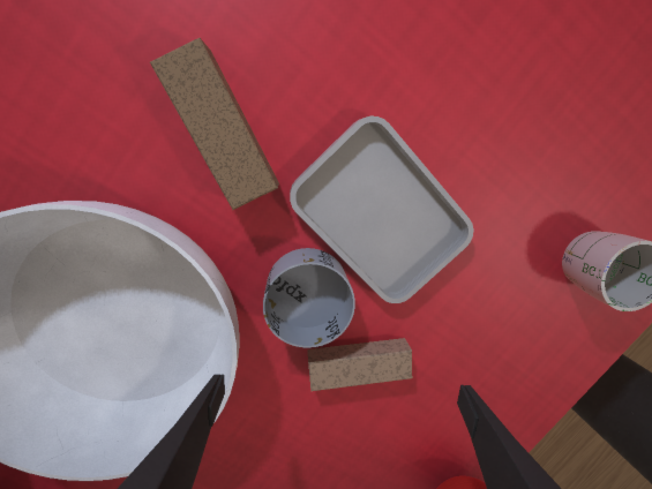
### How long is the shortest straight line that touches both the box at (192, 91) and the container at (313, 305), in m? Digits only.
0.039

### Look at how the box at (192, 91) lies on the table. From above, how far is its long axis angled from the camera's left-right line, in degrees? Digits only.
64

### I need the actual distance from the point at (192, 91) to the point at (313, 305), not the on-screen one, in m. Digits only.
0.132

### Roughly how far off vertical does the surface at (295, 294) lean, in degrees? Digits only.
90

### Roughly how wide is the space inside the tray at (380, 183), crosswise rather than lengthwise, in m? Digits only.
0.063

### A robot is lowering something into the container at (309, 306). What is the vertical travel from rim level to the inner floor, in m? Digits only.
0.021

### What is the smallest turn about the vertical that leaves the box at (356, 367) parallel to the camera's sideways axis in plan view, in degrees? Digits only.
4

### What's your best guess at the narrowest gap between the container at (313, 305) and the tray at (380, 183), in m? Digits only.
0.004

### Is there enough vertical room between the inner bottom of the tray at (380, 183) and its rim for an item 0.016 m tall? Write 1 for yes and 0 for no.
0

